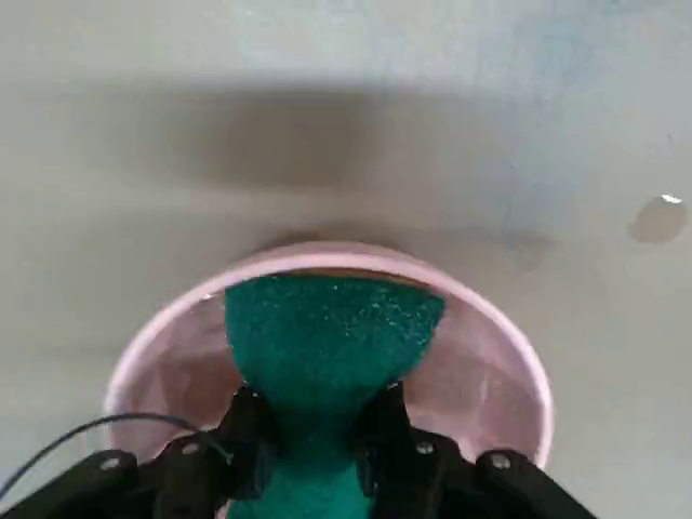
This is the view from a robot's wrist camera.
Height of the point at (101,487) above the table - 8.6 cm
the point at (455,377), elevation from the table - 2.0 cm
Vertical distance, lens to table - 14.9 cm
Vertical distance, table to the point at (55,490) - 8.6 cm
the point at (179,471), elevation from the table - 8.2 cm
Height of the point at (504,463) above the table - 8.1 cm
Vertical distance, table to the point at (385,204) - 0.0 cm
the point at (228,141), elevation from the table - 0.0 cm
